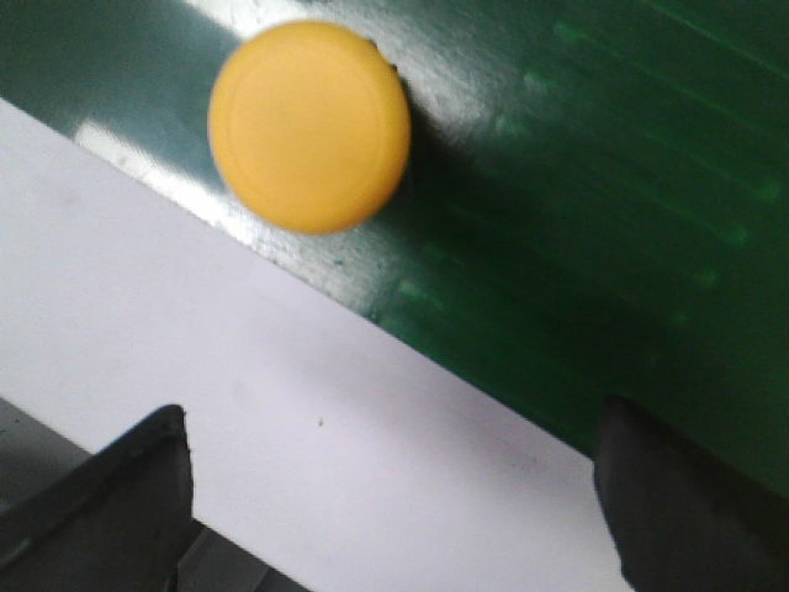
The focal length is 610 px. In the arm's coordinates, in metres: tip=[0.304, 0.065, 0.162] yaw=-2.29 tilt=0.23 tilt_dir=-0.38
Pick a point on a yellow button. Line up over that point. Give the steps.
Yellow button: pixel (311, 122)
Where the gripper would land: (422, 343)
Offset right in the picture ≈ -0.018 m
Offset up in the picture ≈ 0.063 m
Picture right, in the arm's axes = (cos(yaw), sin(yaw)) = (cos(-2.29), sin(-2.29)) = (-0.659, -0.752)
Picture up, in the arm's axes = (-sin(yaw), cos(yaw)) = (0.752, -0.659)
Move = offset right × picture right + offset up × picture up = -0.018 × (-0.659, -0.752) + 0.063 × (0.752, -0.659) = (0.059, -0.028) m
New position = tip + move = (0.304, 0.065) + (0.059, -0.028) = (0.363, 0.037) m
Distance to move = √(0.059² + (-0.028)²) = 0.065 m
Already lined up (within 0.02 m)? 0.065 ≥ 0.02, so no
